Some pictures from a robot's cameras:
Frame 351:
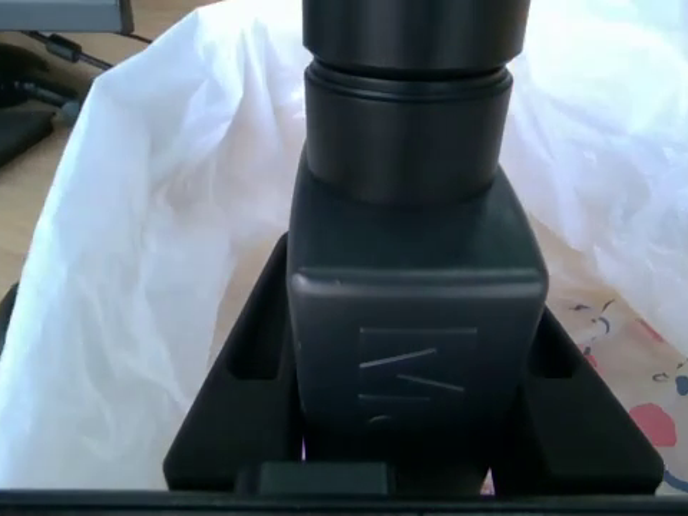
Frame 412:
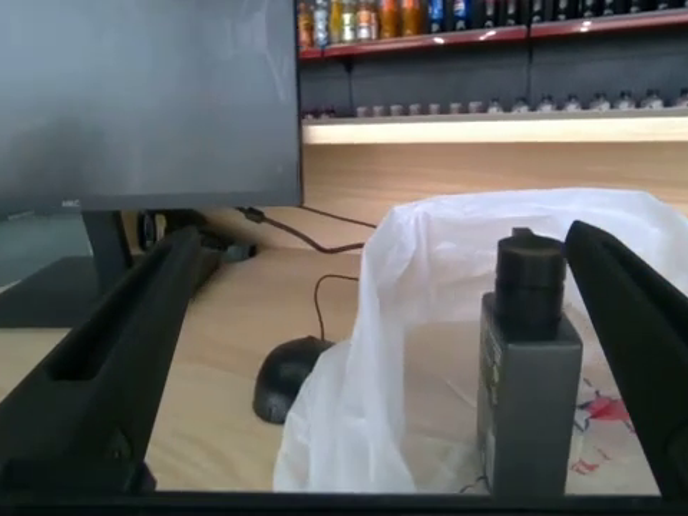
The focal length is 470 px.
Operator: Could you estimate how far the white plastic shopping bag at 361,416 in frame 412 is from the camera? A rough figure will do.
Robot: ~21 centimetres
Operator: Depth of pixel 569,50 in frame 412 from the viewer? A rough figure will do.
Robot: ~154 centimetres
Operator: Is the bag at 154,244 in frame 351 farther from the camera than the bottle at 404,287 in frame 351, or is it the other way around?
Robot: the bag
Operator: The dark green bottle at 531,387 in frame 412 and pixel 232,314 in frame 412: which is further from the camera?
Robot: pixel 232,314 in frame 412
